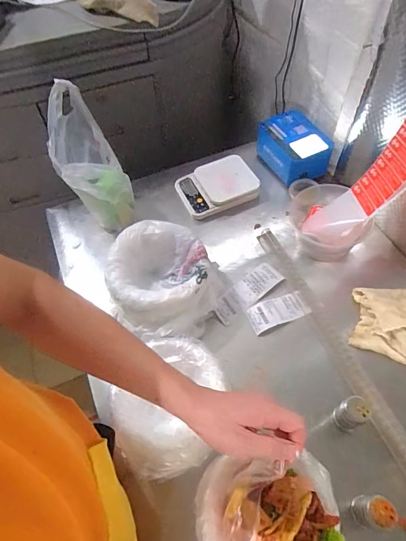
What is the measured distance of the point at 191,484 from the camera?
0.717 meters

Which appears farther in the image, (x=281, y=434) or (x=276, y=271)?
(x=276, y=271)

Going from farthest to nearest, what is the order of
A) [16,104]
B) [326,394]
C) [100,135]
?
[16,104] → [100,135] → [326,394]

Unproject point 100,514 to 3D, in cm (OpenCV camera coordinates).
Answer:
(-9.9, 23.7, 36.2)

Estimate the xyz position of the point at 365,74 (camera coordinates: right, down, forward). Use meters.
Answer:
(0.317, -0.382, 0.727)

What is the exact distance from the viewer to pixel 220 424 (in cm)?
40.5

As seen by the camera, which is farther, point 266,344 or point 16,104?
point 16,104

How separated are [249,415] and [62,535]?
209mm

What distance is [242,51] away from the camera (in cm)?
113.3

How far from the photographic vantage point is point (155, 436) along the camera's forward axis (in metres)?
0.538

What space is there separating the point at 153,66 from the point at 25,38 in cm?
28.5

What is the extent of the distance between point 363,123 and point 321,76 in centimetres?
19.0

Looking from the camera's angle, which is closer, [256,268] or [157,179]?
[256,268]

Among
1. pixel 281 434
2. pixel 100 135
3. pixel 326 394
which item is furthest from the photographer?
pixel 100 135

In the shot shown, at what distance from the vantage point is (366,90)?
73.9 centimetres

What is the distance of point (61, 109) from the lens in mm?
742

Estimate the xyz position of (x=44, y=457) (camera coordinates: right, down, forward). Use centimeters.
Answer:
(-13.4, 15.7, 31.4)

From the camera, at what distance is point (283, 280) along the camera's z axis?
2.573 ft

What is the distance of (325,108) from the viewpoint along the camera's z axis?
0.885 m

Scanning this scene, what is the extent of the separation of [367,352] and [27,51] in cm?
90.5

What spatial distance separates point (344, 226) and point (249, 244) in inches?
7.98

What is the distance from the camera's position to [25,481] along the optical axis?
267mm

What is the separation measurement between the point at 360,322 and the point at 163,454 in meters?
0.440
